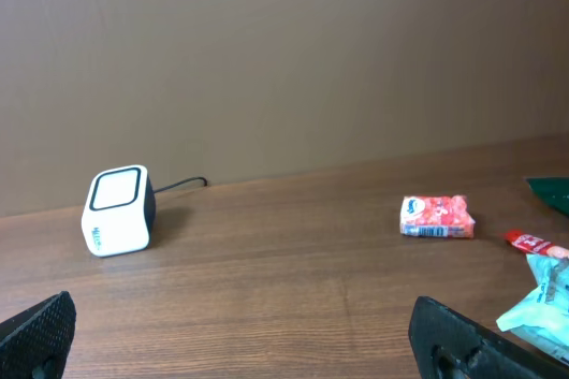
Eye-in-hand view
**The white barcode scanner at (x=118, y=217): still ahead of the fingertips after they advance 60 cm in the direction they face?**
No

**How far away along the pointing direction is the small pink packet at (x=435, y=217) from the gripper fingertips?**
Looks like 10.6 in.

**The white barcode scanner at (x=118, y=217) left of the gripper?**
Yes

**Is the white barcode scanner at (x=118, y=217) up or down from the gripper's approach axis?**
It's down in the gripper's frame.

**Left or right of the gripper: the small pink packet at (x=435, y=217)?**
Right, no doubt.

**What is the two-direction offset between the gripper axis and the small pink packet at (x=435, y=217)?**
Go 8.5 in right and 4.9 in down.

